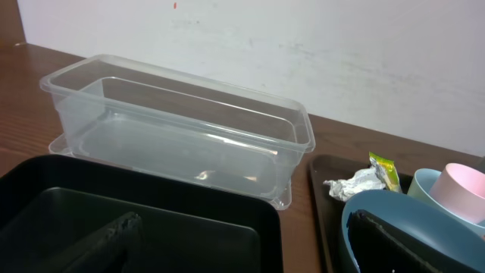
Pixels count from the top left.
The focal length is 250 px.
Should you shift left or right to be lined up with the cup seen at (457,192)?
Right
Moving forward 500 millimetres along where it's aimed, does the hand stay short of the cup seen at (457,192)? True or false?
False
sideways and vertical correction to aim the gripper at the black tray seen at (211,227)? No need to be exact. Say it as you would aloud.
Thirty-eight millimetres left / one hundred forty-four millimetres down
How far does the arm still need to advance before the fingertips are even with the black tray seen at (211,227)? No need to be exact. Say it as you would aloud.
One hundred thirty-five millimetres
